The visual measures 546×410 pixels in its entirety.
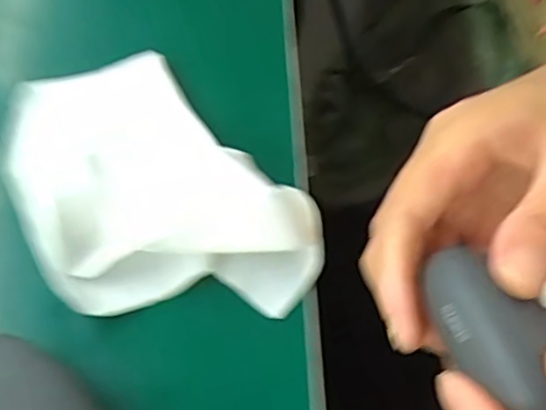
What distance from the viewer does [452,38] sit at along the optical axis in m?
1.165

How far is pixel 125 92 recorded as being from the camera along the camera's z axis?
0.257 meters

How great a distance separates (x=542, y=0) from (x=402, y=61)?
26.0cm

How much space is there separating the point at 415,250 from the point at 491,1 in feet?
3.613

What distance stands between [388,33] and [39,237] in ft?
3.574

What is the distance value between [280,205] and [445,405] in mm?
83

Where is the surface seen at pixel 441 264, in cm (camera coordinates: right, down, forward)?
(5.6, 2.1, 21.4)

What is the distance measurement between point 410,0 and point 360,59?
0.154 meters

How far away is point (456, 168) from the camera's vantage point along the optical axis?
0.221 m

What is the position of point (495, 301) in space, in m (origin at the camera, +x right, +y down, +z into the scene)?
(0.068, 0.031, 0.199)

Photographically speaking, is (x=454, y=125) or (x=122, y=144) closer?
(x=454, y=125)

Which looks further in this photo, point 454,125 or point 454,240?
point 454,240

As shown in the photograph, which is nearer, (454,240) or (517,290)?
(517,290)

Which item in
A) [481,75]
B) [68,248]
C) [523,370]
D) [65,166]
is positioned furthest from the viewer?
[481,75]

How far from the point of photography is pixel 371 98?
119.0 cm

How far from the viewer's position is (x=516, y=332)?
19.2 cm

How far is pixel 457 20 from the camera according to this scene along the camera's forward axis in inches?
46.17

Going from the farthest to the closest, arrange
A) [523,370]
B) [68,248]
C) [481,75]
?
[481,75] → [68,248] → [523,370]

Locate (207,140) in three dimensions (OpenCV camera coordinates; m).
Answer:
(-0.027, -0.025, 0.244)

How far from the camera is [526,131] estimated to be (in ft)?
0.729

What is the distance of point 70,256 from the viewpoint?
0.215 meters

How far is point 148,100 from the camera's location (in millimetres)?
255

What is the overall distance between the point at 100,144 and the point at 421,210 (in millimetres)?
128
